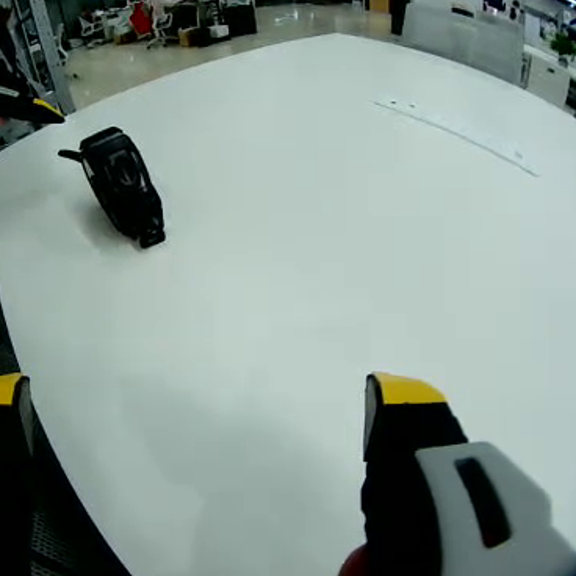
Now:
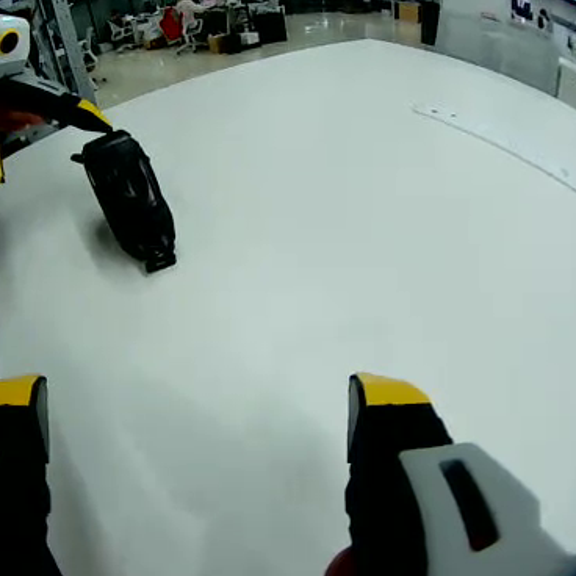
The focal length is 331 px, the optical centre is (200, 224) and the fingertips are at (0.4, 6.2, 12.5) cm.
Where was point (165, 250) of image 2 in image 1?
[157, 228]
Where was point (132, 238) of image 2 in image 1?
[126, 221]
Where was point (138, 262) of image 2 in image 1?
[131, 239]
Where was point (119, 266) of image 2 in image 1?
[113, 245]
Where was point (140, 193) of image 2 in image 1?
[134, 181]
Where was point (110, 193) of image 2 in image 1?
[107, 181]
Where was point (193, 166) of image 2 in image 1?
[175, 158]
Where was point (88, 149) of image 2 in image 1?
[85, 144]
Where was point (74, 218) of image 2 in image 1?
[66, 204]
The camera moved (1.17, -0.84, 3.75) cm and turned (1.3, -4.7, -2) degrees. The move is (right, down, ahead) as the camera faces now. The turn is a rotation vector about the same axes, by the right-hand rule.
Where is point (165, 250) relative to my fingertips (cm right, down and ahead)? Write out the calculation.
Match in image 1: (157, 228)
Lens distortion: small
With the camera's turn undone = (157, 228) rotated by (-1.3, 4.7, 2) degrees = (184, 234)
Parallax in x = 184 - 165 = 19 px
Pixels from centre = 184 - 200 = -16 px
Depth = (focal length * move right - pixels from centre * move ahead) / parallax = (331 * 1.17 - (-16) * 3.75) / 19 = (387.27 - (-60)) / 19 = 447.27 / 19 = 23.5 cm
Right of the camera = (x - centre x) * depth / focal length = (165 - 200) * 23.5 / 331 = -2.5 cm
Down from the camera = (y - centre y) * depth / focal length = (250 - 224) * 23.5 / 331 = 1.8 cm
From the fingertips = (right, down, depth) - fingertips = (-2.5, 1.8, 23.5) - (0.4, 6.2, 12.5) = (-2.9, -4.4, 11.0) cm
If I closed now, would that point be between the fingertips? no
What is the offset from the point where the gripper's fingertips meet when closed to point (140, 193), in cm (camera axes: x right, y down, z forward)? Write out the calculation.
Match in image 1: (134, 181)
Lens distortion: small
With the camera's turn undone = (134, 181) rotated by (-1.3, 4.7, 2) degrees = (163, 187)
Parallax in x = 163 - 140 = 23 px
Pixels from centre = 163 - 200 = -37 px
Depth = (focal length * move right - pixels from centre * move ahead) / parallax = (331 * 1.17 - (-37) * 3.75) / 23 = (387.27 - (-138.75)) / 23 = 526.02 / 23 = 22.9 cm
Right of the camera = (x - centre x) * depth / focal length = (140 - 200) * 22.9 / 331 = -4.2 cm
Down from the camera = (y - centre y) * depth / focal length = (193 - 224) * 22.9 / 331 = -2.1 cm
From the fingertips = (right, down, depth) - fingertips = (-4.2, -2.1, 22.9) - (0.4, 6.2, 12.5) = (-4.6, -8.3, 10.4) cm
If I closed now, would that point be between the fingertips? no
